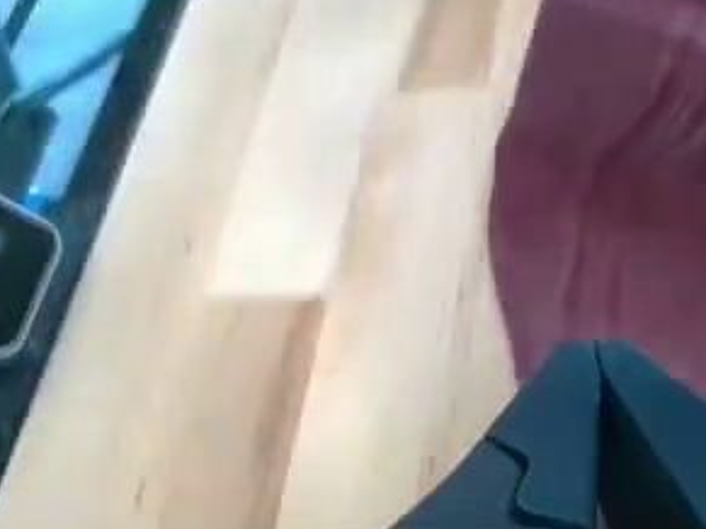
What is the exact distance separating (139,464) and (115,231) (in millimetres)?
88

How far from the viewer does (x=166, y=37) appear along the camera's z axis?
333mm

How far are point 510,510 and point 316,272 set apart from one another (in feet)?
0.612

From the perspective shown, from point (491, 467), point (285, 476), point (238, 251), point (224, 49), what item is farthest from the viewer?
point (224, 49)

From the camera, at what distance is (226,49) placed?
318 millimetres

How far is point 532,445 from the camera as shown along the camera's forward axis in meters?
0.071

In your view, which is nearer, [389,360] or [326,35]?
[389,360]

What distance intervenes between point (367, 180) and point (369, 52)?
5.6 cm

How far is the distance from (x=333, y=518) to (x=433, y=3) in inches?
6.89

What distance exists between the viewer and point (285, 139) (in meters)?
0.279

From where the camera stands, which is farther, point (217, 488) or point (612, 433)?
point (217, 488)

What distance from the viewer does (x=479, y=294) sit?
21.4cm

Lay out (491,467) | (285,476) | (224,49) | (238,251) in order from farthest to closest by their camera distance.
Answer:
(224,49) → (238,251) → (285,476) → (491,467)

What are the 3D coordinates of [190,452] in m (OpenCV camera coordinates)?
(-0.044, 0.053, 0.238)

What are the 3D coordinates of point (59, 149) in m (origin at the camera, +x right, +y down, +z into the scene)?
(-0.105, -0.043, 0.319)

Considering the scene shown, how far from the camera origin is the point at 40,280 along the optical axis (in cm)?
27.2

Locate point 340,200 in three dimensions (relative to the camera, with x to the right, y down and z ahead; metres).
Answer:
(-0.003, -0.020, 0.254)

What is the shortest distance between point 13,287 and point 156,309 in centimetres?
4.0

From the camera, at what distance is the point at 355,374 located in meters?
0.222

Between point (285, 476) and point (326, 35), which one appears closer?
point (285, 476)

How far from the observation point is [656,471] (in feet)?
0.227

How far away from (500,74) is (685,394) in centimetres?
18.3

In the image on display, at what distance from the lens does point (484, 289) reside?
21.4 cm
